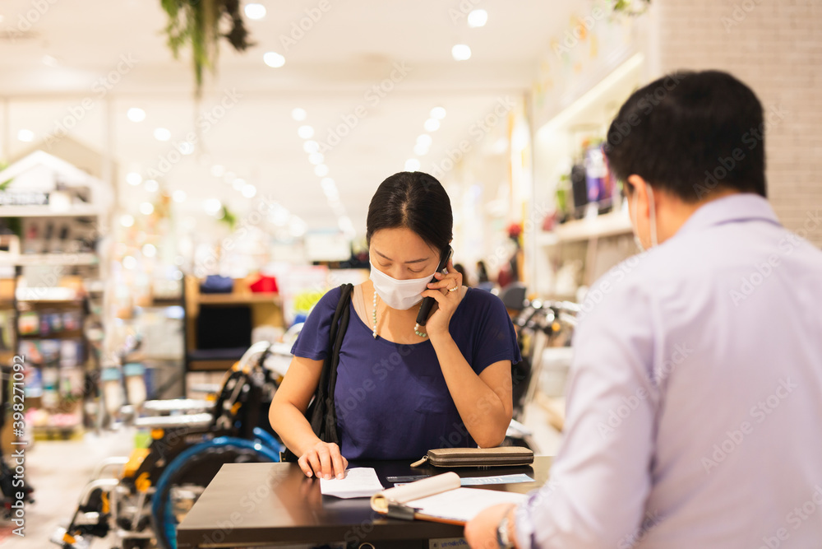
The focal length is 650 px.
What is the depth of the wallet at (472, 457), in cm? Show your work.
Endpoints: (412, 463), (534, 460)
True size ≈ 29.7 cm
Size in the image = sqrt((534 - 412)^2 + (463 - 460)^2) = 122 px
Depth = focal length * true size / size in the image = 650 * 29.7 / 122 = 158.2 cm
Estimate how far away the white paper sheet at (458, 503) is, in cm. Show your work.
Endpoints: (406, 504), (525, 496)
True size ≈ 23.7 cm
Size in the image = sqrt((525 - 406)^2 + (504 - 496)^2) = 119 px
Depth = focal length * true size / size in the image = 650 * 23.7 / 119 = 129.5 cm
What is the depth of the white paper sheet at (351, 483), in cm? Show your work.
Endpoints: (320, 485), (379, 481)
True size ≈ 13.0 cm
Size in the image = sqrt((379 - 320)^2 + (485 - 481)^2) = 59 px
Depth = focal length * true size / size in the image = 650 * 13.0 / 59 = 143.2 cm
